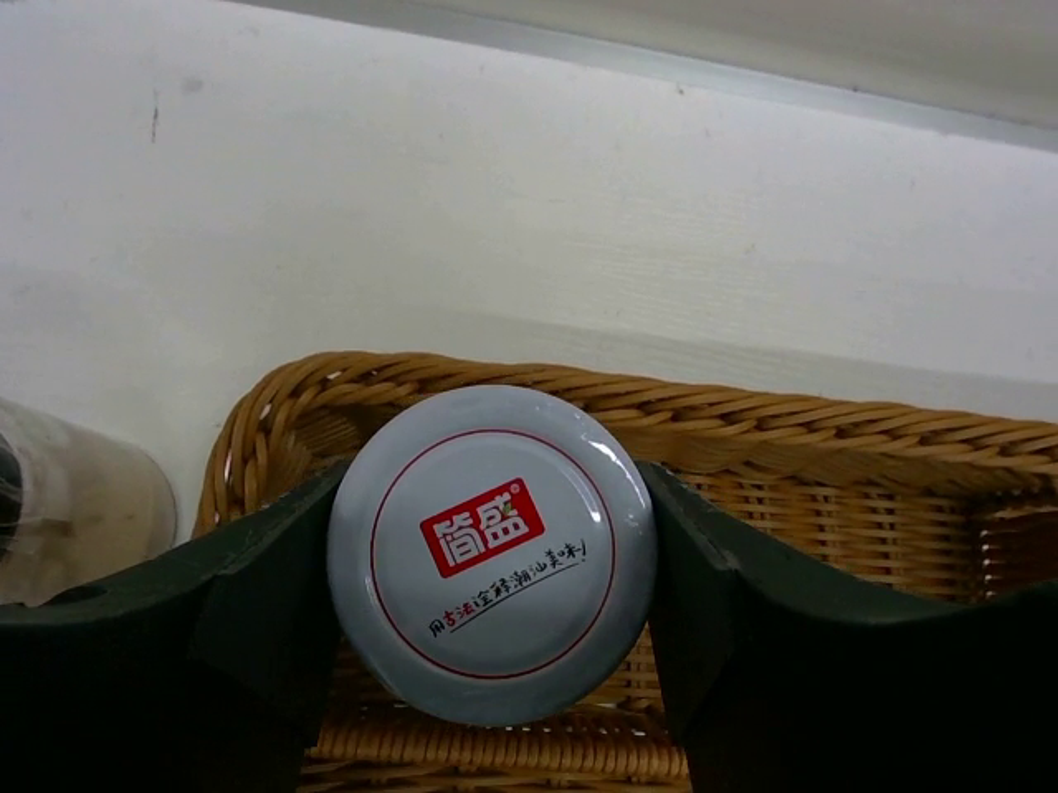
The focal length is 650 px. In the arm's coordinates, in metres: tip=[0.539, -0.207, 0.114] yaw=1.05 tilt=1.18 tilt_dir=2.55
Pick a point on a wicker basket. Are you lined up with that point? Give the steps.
Wicker basket: pixel (928, 503)
Going straight down, the gripper lands at: (496, 477)
Gap right in the picture ≈ 0.178 m
Gap up in the picture ≈ 0.007 m (measured in the arm's xy plane; from this camera angle, the point appears below the landing spot)
Picture right, in the arm's axes = (cos(yaw), sin(yaw)) = (cos(1.05), sin(1.05)) = (0.498, 0.867)
Picture up, in the arm's axes = (-sin(yaw), cos(yaw)) = (-0.867, 0.498)
Move = gap right × picture right + gap up × picture up = 0.178 × (0.498, 0.867) + 0.007 × (-0.867, 0.498) = (0.083, 0.158) m
New position = tip + move = (0.539, -0.207) + (0.083, 0.158) = (0.622, -0.049) m
Distance to move = √(0.083² + 0.158²) = 0.178 m
Lined up (within 0.02 m)? 0.178 ≥ 0.02, so no
